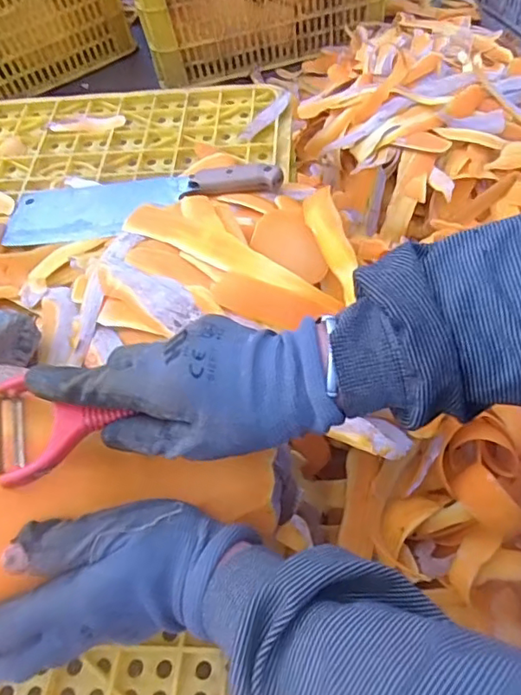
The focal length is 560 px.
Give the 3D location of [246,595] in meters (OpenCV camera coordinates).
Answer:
(-0.005, 0.118, 0.274)

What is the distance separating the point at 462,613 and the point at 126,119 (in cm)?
67.8

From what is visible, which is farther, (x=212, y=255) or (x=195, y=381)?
(x=212, y=255)

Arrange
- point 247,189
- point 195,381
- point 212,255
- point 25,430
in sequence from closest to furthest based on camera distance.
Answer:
point 195,381, point 25,430, point 212,255, point 247,189

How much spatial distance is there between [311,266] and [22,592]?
33.5cm

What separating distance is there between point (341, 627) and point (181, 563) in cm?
9.5

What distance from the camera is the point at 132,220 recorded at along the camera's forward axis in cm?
54.7

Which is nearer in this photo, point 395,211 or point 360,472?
point 360,472

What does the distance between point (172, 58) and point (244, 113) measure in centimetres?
58.9

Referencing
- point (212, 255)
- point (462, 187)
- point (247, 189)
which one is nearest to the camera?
point (212, 255)

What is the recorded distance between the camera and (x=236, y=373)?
0.968ft

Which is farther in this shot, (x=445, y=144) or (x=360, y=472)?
(x=445, y=144)

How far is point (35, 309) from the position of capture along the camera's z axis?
0.556 m

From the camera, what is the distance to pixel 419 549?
20.87 inches

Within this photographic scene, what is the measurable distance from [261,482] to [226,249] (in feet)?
0.730

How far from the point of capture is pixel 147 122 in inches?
28.07

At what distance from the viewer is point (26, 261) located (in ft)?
1.930

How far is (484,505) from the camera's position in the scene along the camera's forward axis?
50.6 centimetres

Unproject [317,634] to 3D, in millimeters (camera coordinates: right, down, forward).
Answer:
(25, 123, 245)

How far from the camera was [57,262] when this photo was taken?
0.567 m

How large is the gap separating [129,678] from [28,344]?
0.267 metres

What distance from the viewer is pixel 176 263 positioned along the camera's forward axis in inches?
19.94

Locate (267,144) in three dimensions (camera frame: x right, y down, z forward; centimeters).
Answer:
(1.1, -24.1, 65.6)
